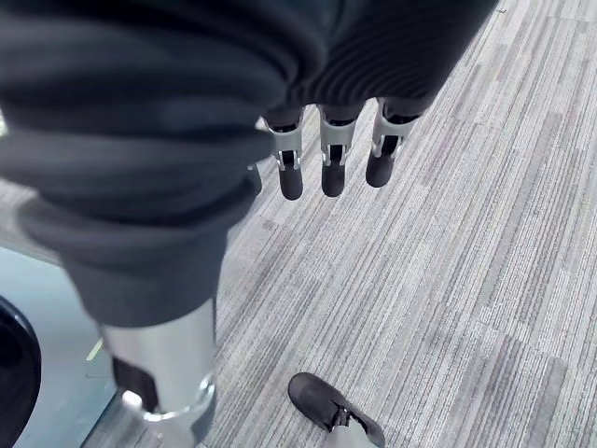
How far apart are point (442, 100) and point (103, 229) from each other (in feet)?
3.114

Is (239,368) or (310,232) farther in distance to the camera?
(310,232)

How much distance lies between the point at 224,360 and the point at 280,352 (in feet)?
0.385

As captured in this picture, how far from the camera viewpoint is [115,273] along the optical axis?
5.2 centimetres

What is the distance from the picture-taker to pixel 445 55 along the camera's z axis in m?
0.074

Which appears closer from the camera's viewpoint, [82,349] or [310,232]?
[82,349]

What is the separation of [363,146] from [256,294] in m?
0.479

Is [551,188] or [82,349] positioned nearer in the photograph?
[82,349]

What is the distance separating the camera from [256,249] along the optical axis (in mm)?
702

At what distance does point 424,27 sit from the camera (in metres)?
0.064

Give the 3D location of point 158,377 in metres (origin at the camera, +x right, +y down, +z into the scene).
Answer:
(-0.028, 0.031, 0.066)

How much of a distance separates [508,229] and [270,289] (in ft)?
1.661

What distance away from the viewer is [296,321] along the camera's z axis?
1.977 feet

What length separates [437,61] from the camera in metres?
0.076

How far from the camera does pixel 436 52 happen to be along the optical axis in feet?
0.238

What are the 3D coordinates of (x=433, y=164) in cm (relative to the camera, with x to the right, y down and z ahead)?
(35.5, -17.5, 70.5)

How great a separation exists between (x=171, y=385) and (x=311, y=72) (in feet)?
0.251

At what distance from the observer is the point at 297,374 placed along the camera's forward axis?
54.8 centimetres

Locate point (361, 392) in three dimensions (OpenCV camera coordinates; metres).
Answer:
(0.137, 0.273, 0.524)

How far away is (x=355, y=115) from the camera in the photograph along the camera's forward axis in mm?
134

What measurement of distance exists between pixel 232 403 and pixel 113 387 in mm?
239
